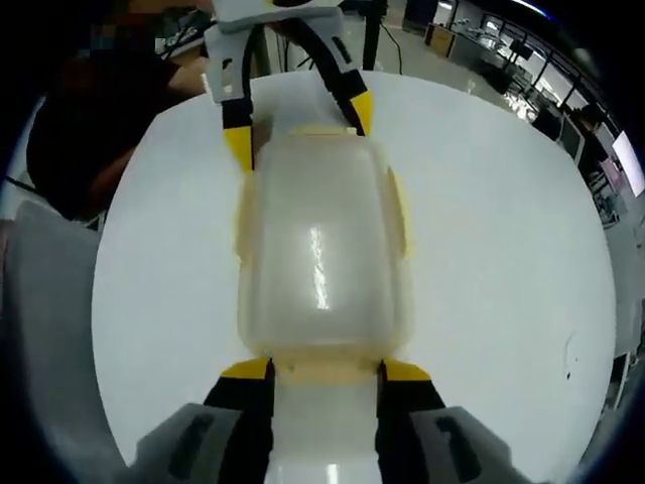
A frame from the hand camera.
Give a pixel on the container, and its distance along the optical axis in metres.
Answer:
x=317, y=257, 0.130 meters
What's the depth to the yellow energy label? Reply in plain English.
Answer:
The camera can't see the yellow energy label from here.
From this vantage point, how far off is the spot at pixel x=234, y=288? Reply in plain English.
Answer:
The spot at pixel x=234, y=288 lies at roughly 0.135 meters from the camera.
